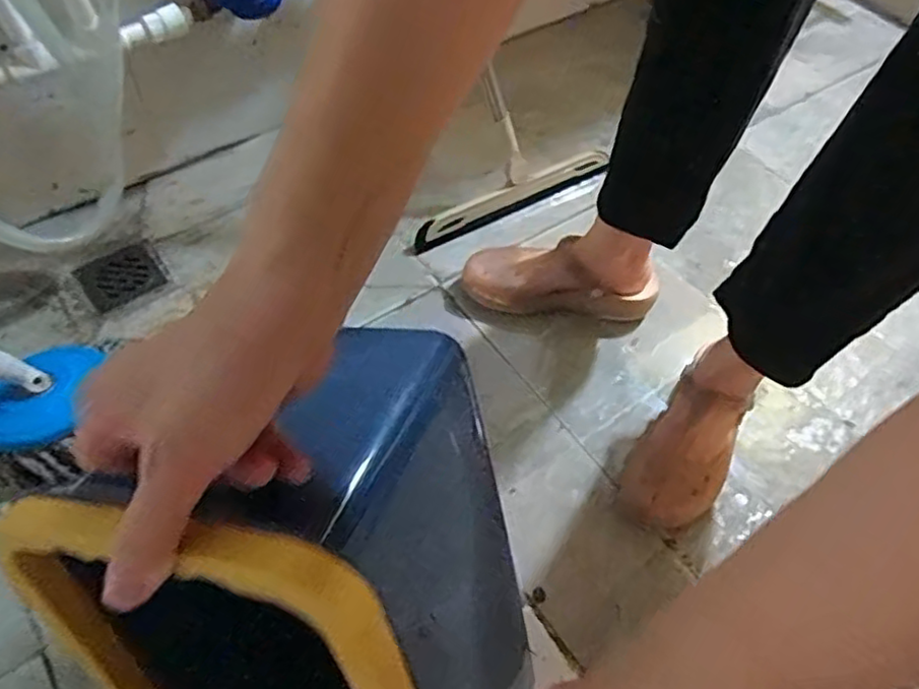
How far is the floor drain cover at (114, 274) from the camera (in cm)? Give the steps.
Endpoints: (85, 294), (158, 257)
Real size ≈ 11.8 cm
Size in pixels = sqrt((158 - 85)^2 + (294 - 257)^2) = 82 px
Focal length ≈ 670 px
Distance from the camera = focal length * real size / size in pixels = 670 * 11.8 / 82 = 96.4 cm
